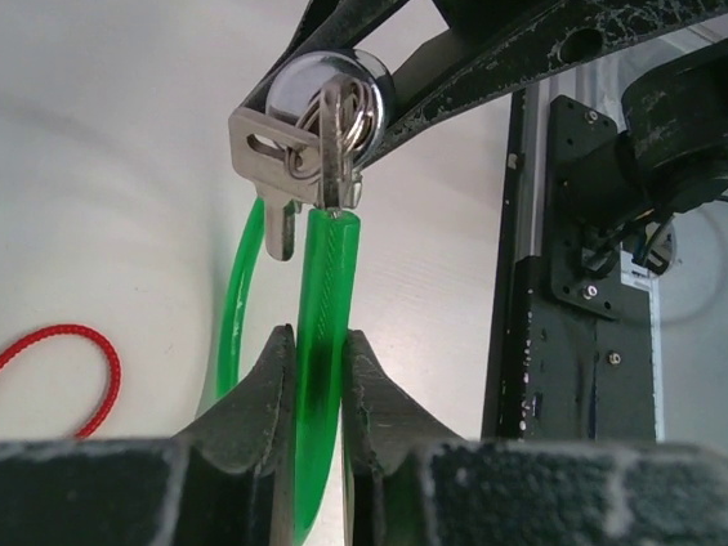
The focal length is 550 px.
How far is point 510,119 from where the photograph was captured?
484 mm

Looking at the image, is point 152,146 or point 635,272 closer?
point 152,146

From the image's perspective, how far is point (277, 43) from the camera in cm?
40.7

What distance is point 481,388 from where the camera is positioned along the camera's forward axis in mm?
383

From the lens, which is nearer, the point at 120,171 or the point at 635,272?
the point at 120,171

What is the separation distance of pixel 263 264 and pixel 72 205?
117mm

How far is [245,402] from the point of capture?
92 millimetres

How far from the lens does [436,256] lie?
0.404m

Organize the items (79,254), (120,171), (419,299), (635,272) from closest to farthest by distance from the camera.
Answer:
(79,254), (120,171), (419,299), (635,272)

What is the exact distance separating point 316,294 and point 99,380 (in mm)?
210

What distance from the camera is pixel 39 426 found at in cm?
26.7

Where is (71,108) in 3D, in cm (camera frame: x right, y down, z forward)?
(-17.9, -10.1, 32.7)

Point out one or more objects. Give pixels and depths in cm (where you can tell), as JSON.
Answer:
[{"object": "red cord", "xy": [57, 330]}, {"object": "spare key", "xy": [268, 159], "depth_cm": 12.5}, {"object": "green cable", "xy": [322, 287]}]

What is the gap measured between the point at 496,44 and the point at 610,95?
1.530 ft

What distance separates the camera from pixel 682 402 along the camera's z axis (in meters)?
0.452

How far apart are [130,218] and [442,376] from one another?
0.223 m

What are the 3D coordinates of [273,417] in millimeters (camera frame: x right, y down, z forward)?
(-14, 23, 85)

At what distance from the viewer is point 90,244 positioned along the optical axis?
0.306 metres
